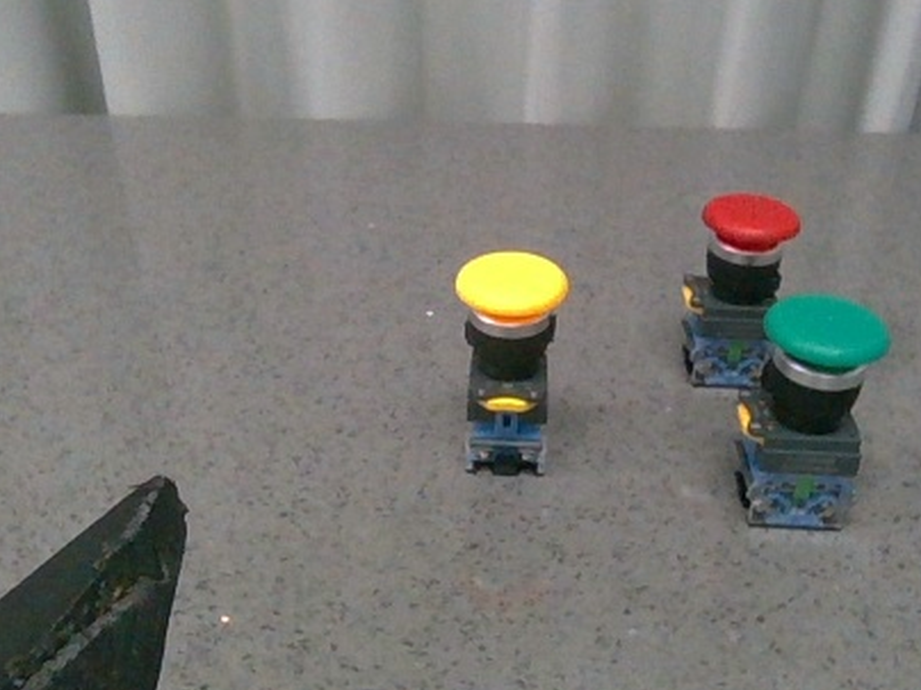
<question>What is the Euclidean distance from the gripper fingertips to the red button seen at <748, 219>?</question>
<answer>27.7 centimeters</answer>
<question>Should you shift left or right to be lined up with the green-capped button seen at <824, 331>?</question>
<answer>right</answer>
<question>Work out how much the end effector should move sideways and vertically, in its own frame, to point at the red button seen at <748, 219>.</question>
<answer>10.1 centimeters to the right, 8.0 centimeters down</answer>
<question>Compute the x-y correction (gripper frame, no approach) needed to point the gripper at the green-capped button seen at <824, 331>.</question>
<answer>9.9 centimeters to the right, 7.5 centimeters down</answer>
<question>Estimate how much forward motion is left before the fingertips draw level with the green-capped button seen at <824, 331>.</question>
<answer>15.4 centimeters</answer>
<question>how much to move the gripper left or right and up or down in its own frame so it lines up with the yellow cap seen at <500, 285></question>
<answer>0.3 centimeters to the right, 8.0 centimeters down</answer>
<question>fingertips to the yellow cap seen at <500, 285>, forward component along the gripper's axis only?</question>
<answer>19.1 centimeters</answer>
